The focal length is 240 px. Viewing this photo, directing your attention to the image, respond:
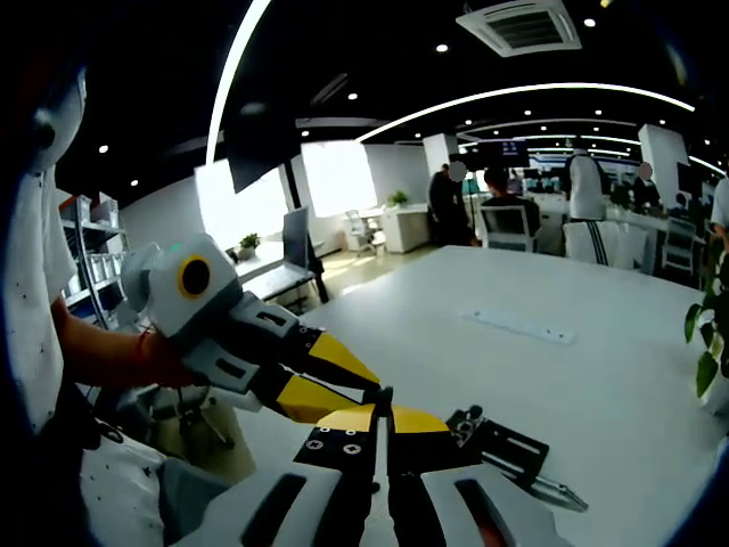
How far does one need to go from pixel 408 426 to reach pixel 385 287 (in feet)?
2.63

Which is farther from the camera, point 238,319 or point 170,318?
point 238,319

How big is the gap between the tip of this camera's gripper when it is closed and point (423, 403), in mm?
290

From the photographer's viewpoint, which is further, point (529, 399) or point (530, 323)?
point (530, 323)

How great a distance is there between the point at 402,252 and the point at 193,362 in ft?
13.50

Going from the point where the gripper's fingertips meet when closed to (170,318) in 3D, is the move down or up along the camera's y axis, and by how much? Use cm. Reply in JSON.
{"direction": "up", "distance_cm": 4.5}

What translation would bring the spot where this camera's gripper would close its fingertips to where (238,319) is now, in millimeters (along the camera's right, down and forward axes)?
(-107, -41, 35)

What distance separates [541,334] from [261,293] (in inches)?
33.59

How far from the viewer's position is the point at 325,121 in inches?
138.63

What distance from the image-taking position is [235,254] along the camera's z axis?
9.290 ft

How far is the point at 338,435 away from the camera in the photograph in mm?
76

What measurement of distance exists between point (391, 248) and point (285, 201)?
2.16 meters

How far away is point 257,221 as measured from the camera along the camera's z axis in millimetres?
3788

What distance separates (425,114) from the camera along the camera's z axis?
165.44 inches

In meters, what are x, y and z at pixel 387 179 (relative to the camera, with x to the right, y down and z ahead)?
(0.282, -2.744, 5.432)

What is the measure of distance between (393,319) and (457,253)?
615 millimetres

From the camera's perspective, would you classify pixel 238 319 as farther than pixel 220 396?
Yes

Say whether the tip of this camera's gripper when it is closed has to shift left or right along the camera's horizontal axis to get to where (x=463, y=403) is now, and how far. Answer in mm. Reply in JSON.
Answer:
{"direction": "right", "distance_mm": 140}

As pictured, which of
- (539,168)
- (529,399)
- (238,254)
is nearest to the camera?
(529,399)

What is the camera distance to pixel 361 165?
4968 millimetres

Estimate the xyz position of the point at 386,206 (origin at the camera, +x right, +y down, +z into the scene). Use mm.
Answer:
(211, -1720, 4656)

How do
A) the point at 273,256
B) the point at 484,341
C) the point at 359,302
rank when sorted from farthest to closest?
the point at 273,256, the point at 359,302, the point at 484,341

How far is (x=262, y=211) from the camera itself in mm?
3809

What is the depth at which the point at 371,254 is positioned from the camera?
447.4cm

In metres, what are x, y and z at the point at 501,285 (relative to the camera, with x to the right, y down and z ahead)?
(0.407, -0.023, 0.712)

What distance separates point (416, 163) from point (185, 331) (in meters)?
6.84

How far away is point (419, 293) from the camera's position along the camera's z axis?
30.70 inches
